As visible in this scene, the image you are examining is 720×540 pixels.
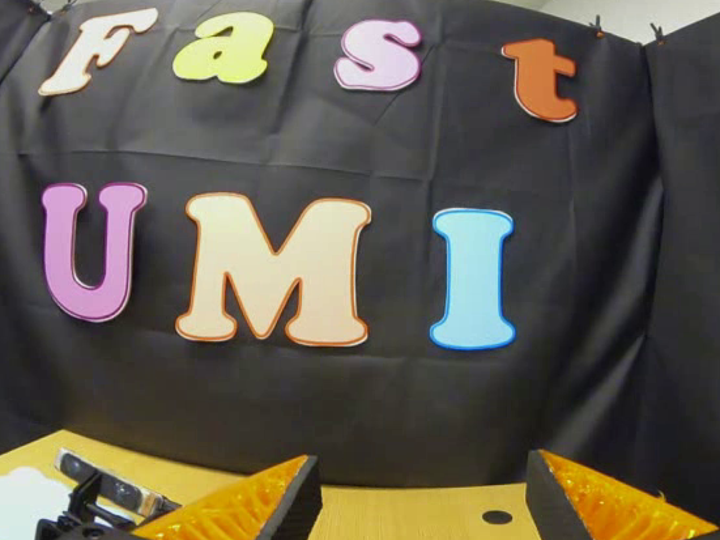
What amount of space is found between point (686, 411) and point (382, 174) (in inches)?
34.53

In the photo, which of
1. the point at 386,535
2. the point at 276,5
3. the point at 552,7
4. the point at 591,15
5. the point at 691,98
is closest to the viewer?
the point at 386,535

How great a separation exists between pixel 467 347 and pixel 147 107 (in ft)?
2.982

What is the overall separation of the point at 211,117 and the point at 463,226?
59.7 cm

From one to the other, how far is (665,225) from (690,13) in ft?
3.435

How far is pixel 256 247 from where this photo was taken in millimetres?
776

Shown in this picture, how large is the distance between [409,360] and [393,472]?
0.275 meters

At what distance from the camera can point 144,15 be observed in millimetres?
830

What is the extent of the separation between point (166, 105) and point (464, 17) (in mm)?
775

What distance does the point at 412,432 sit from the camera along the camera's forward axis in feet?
2.496

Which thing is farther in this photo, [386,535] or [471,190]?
[471,190]

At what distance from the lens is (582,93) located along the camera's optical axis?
865mm

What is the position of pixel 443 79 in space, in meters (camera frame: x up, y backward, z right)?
(0.502, -0.858, 0.177)

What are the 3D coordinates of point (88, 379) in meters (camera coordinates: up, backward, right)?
(-0.255, -0.725, -0.593)

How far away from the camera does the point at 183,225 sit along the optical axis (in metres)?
0.767

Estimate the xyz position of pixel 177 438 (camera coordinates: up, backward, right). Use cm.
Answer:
(-38.7, -74.6, -39.5)

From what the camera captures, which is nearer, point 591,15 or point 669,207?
point 669,207

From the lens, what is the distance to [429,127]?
84.3 cm

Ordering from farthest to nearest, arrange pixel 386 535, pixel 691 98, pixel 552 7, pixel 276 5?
pixel 552 7 → pixel 276 5 → pixel 691 98 → pixel 386 535

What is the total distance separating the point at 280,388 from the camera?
0.756 m

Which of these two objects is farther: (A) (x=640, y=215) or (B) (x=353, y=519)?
(A) (x=640, y=215)

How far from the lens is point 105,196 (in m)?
0.738

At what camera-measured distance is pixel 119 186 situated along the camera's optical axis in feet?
2.429
